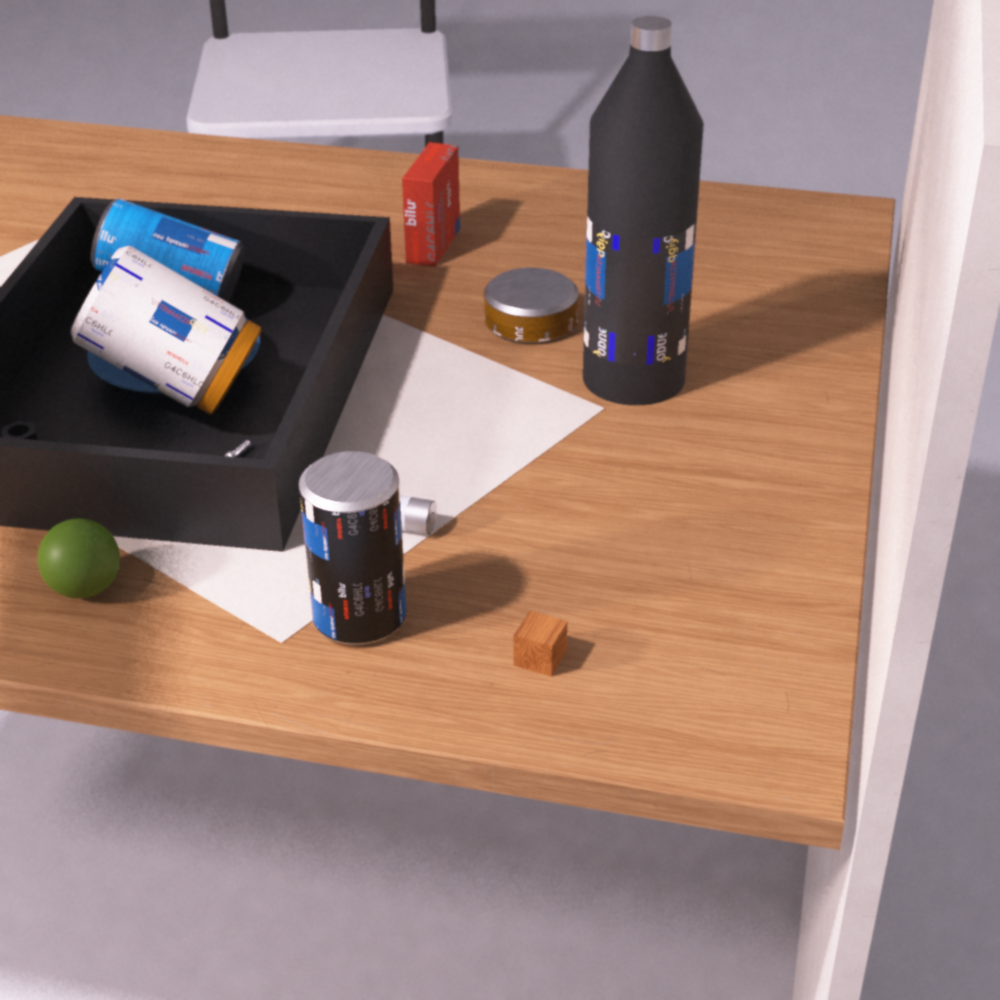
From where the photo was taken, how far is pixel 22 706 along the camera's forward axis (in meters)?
1.10

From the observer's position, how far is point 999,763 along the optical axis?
212.2 centimetres

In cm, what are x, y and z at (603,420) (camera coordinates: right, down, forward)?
(8.5, -6.6, 134.2)

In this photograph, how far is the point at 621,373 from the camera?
1343 mm

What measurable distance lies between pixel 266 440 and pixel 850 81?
3020 mm

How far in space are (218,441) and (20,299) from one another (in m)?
0.23

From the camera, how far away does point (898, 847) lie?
2008 millimetres

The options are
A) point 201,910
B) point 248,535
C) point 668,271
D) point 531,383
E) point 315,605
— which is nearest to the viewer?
point 315,605

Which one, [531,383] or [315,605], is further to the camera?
[531,383]

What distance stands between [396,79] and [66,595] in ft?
6.06

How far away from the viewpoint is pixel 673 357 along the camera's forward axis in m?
1.34

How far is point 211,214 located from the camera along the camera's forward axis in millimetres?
1489

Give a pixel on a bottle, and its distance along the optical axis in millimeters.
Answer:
(641, 225), 1260 millimeters

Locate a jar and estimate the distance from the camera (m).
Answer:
[165,330], 1.250 m

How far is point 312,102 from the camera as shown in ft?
8.95

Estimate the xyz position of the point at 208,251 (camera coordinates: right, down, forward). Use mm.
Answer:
(-256, -218, 1426)

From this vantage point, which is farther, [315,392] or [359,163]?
[359,163]

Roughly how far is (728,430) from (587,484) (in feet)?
0.46

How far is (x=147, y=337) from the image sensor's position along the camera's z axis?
1250 millimetres
